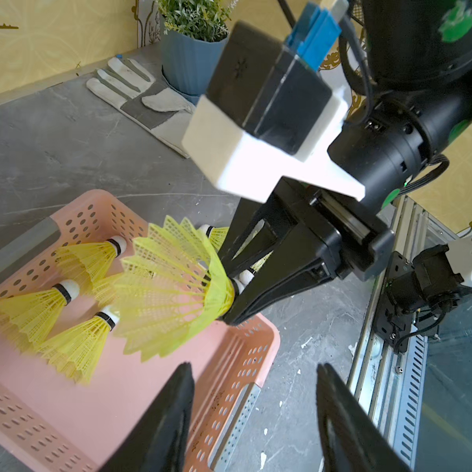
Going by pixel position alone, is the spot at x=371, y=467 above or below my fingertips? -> Below
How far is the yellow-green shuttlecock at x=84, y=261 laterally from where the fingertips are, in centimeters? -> Left by 19.5 cm
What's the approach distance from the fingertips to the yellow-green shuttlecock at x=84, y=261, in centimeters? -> Approximately 19.8 cm
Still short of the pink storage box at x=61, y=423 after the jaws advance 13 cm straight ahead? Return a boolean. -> False
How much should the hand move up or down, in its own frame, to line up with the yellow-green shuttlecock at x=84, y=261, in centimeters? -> Down by 8.4 cm
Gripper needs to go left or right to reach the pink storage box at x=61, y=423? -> Left
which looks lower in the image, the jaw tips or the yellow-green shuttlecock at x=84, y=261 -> The jaw tips
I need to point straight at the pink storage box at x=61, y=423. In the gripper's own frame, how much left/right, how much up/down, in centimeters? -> Left by 20.1 cm, then down by 21.1 cm
